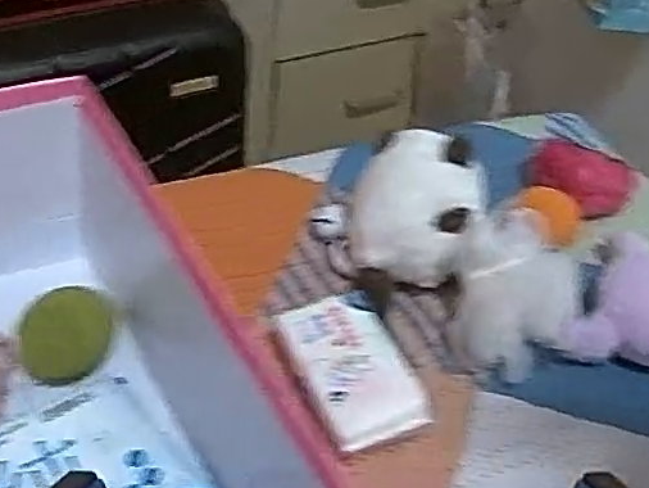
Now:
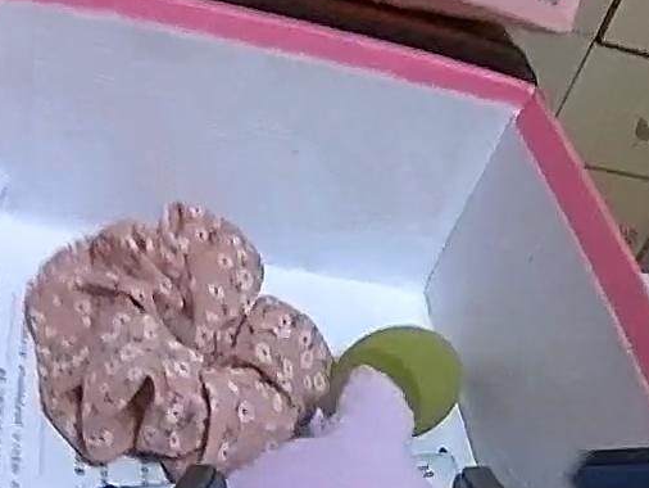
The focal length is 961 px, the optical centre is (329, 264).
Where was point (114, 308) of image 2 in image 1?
out of view
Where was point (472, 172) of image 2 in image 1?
[69, 156]
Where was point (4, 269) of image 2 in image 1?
out of view
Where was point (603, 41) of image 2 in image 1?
out of view
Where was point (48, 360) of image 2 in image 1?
out of view
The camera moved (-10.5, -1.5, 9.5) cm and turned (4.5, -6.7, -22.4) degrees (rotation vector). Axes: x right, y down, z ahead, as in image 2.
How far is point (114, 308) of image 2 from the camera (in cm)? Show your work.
Match in image 1: out of view, so can't triangulate
Depth ≈ 30.1 cm
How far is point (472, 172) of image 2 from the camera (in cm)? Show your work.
Match in image 1: (69, 156)
Lens distortion: too large to triangulate
Depth ≈ 36.7 cm
